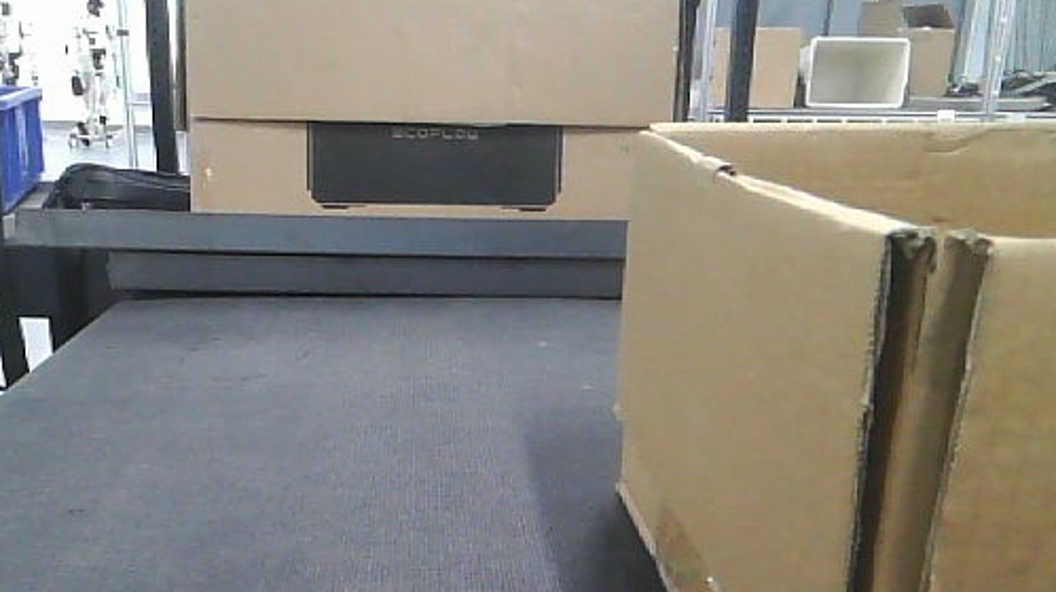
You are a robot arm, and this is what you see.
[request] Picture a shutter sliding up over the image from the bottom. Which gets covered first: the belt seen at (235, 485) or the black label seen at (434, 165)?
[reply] The belt.
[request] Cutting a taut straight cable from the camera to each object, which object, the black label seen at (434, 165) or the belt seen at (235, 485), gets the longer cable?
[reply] The black label.
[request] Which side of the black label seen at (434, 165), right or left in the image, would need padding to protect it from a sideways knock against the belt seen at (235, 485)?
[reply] Left.
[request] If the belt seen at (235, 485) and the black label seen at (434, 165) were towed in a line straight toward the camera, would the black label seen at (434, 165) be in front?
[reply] No.
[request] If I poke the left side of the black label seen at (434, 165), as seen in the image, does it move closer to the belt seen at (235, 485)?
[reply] No.
